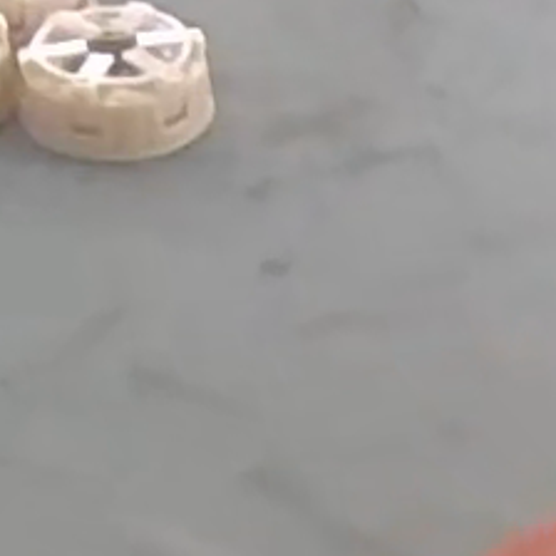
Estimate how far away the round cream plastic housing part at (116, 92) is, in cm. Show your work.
Edge pixels: (17, 82), (213, 82)
True size: about 6.4 cm
Size in pixels = 213 - 17 = 196 px
Focal length: about 1560 px
Depth = focal length * true size / size in pixels = 1560 * 6.4 / 196 = 50.9 cm
